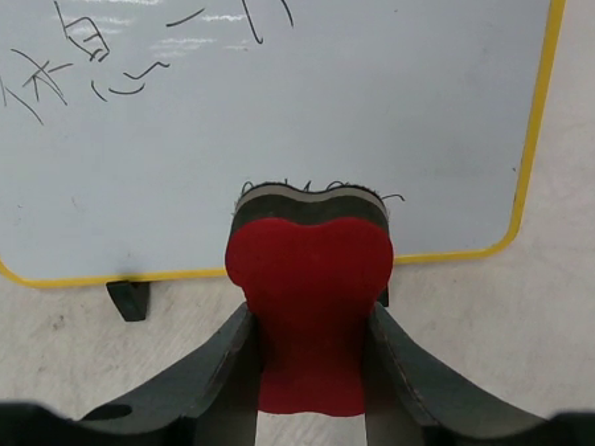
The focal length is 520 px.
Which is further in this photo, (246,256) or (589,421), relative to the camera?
(246,256)

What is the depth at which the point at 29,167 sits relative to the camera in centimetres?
25.9

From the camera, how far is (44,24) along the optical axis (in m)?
0.219

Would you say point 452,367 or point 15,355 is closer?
point 452,367

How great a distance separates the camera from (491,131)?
239 millimetres

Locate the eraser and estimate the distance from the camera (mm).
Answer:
[310,289], 123 mm

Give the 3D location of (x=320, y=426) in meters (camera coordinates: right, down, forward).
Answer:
(0.013, 0.111, 0.274)

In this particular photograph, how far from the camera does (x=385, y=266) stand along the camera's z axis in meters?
0.119

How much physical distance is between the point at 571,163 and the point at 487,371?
0.146 m

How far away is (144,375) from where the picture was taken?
0.978 ft

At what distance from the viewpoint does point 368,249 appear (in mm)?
116

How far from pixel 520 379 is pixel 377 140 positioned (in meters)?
0.151

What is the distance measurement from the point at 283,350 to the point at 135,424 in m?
0.075

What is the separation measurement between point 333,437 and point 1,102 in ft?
0.756

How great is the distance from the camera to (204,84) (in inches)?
9.08

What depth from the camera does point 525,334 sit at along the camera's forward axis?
28.1 centimetres

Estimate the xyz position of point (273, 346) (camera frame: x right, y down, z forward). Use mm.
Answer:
(-6, 33, 136)
